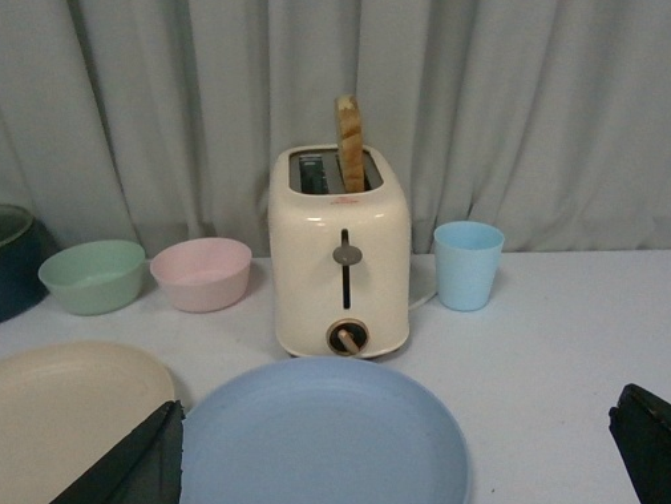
* **farther from lens, point x=210, y=492 or point x=178, y=190:** Point x=178, y=190.
* **farther from lens, point x=60, y=460 or point x=530, y=217:** Point x=530, y=217.
* **farther from lens, point x=85, y=444 or point x=389, y=43:** Point x=389, y=43.
* **distance between point x=210, y=492 and point x=178, y=190:** 0.386 m.
* **point x=557, y=1 camera depth:** 0.569 m.
